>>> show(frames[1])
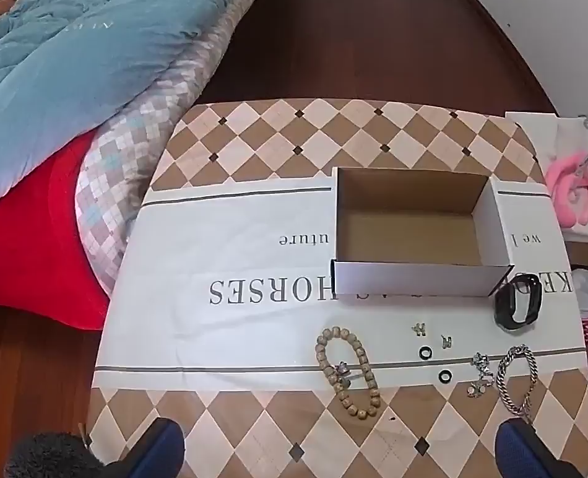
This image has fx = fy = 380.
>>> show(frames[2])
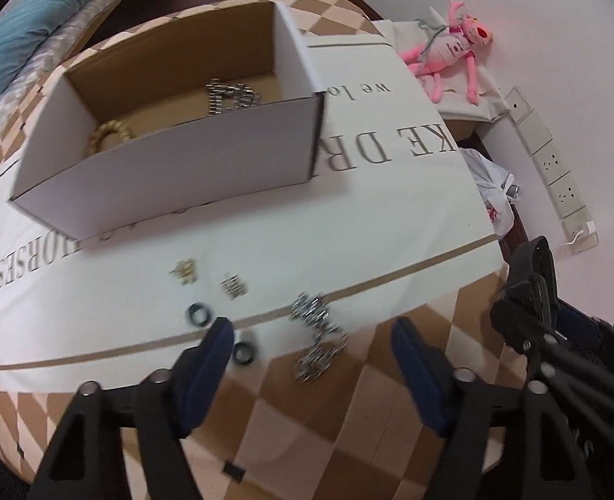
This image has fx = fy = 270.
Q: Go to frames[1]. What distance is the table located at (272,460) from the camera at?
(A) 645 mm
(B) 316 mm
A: (B)
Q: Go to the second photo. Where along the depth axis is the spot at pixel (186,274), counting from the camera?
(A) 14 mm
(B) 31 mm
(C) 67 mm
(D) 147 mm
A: (D)
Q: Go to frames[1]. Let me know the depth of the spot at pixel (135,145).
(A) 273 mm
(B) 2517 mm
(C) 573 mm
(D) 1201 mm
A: (C)
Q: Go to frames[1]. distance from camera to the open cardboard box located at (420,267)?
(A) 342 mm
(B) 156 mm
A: (A)
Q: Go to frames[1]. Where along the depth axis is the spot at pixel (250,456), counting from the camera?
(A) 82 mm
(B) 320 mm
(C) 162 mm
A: (B)
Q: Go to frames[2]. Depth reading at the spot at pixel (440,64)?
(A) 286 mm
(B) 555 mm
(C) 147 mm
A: (B)
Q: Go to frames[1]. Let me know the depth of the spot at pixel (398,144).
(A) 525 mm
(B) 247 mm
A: (A)
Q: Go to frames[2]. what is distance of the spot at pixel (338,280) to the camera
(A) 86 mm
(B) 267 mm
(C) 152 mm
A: (C)
